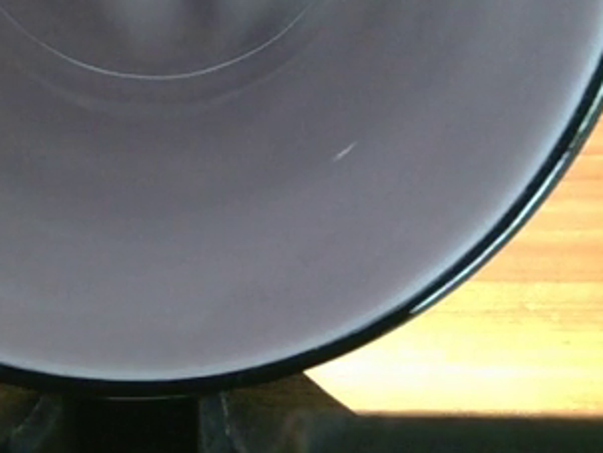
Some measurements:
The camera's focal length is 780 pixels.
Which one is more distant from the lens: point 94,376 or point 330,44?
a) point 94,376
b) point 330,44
b
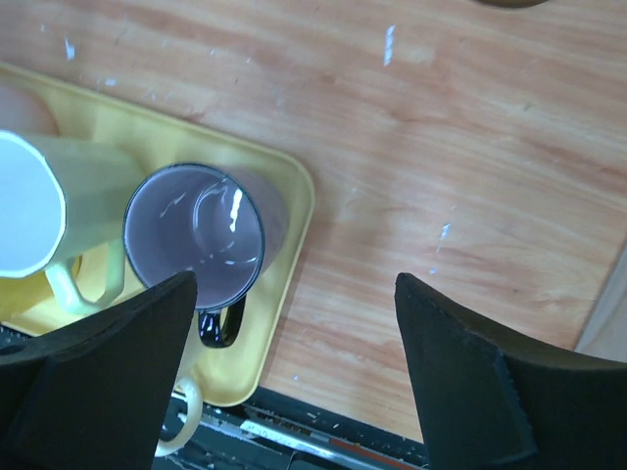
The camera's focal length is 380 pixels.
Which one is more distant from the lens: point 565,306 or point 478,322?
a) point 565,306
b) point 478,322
a
